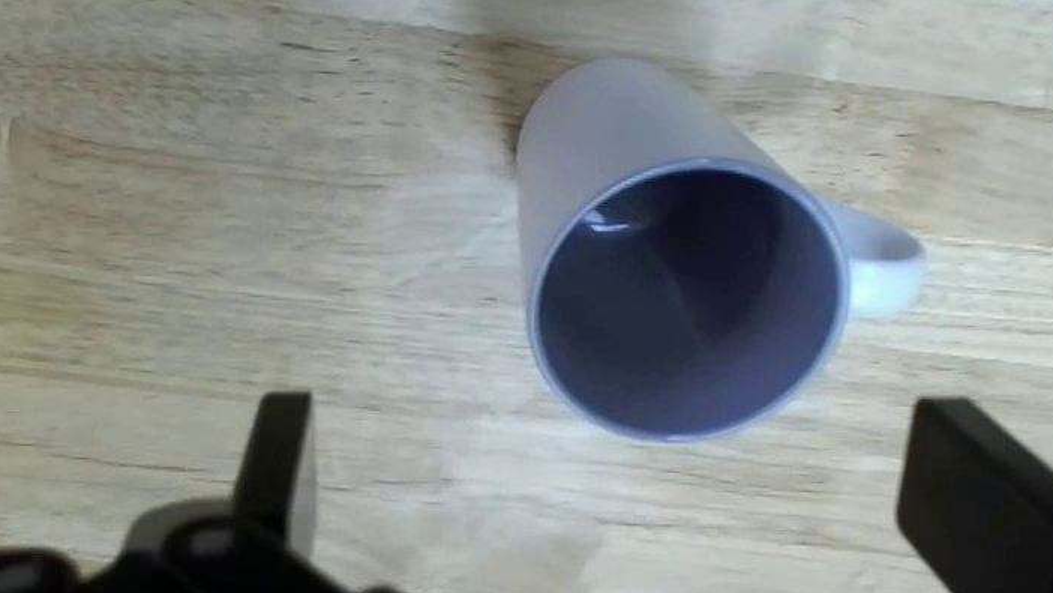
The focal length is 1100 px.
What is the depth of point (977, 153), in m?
0.40
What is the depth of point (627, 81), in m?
0.36
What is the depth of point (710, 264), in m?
0.37
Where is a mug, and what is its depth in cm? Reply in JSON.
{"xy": [699, 269], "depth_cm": 37.2}
